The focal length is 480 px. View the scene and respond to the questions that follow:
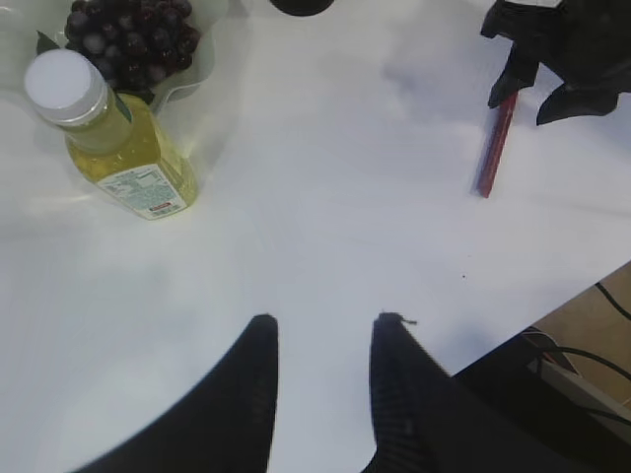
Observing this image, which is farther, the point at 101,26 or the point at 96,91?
the point at 101,26

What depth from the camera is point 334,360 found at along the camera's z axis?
437 mm

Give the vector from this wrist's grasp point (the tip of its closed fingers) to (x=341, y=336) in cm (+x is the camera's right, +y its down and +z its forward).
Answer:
(2.1, 7.4, 32.1)

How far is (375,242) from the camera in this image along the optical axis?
0.46 meters

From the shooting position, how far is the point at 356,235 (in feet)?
1.52

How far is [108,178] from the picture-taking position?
0.34m

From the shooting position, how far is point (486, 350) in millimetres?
443

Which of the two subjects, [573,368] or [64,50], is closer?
[64,50]

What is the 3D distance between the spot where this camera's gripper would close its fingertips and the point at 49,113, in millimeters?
235

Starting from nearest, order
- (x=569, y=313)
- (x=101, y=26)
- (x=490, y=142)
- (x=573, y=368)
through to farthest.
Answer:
(x=101, y=26)
(x=490, y=142)
(x=573, y=368)
(x=569, y=313)

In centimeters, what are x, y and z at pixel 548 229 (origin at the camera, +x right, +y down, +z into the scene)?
(22.3, 0.8, 46.9)

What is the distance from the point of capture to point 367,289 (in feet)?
1.48

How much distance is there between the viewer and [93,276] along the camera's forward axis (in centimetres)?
45.1

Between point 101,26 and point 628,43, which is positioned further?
point 101,26

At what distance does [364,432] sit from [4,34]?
0.49 metres

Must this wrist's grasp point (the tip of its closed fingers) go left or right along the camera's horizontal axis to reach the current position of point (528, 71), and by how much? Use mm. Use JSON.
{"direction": "right", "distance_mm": 161}

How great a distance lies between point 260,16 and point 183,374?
368 mm

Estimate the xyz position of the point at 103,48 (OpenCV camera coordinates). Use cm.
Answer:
(-18.5, -15.0, 42.7)

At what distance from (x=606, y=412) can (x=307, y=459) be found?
21.85 inches

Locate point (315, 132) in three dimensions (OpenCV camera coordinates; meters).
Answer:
(-0.001, -0.088, 0.487)

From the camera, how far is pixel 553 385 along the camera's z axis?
87.3cm

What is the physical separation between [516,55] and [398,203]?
164mm

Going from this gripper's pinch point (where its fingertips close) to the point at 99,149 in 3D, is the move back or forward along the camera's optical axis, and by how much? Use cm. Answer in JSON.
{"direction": "forward", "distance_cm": 19.8}

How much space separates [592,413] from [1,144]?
2.734 feet

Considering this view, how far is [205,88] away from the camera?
0.50 meters

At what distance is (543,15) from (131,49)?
13.07 inches

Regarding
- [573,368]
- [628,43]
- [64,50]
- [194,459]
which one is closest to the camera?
[194,459]
